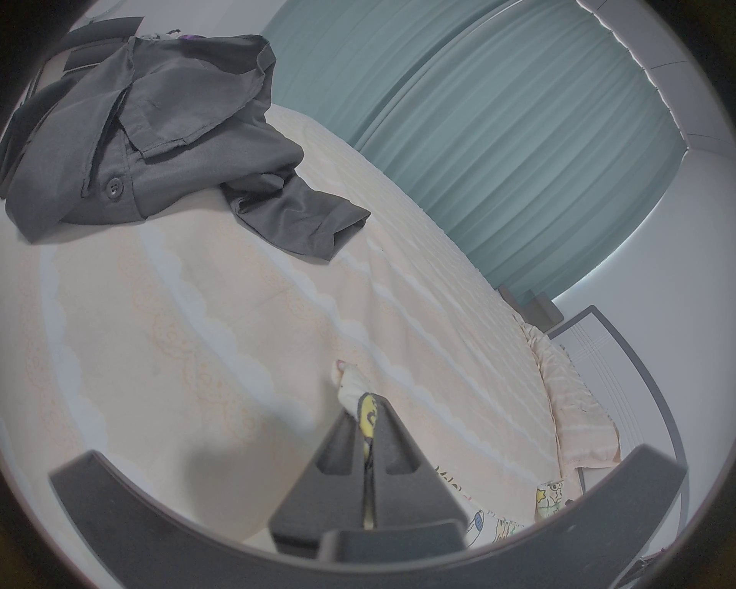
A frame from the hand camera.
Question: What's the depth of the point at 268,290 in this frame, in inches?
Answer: The camera is 5 in from the point at 268,290.

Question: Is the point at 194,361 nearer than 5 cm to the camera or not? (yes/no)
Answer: no

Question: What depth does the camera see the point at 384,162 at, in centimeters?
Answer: 112 cm from the camera.

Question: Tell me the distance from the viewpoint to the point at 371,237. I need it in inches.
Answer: 11 in, roughly.

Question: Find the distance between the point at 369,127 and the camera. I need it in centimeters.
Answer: About 103 cm.

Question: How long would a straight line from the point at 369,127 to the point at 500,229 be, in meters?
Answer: Approximately 1.06 m.

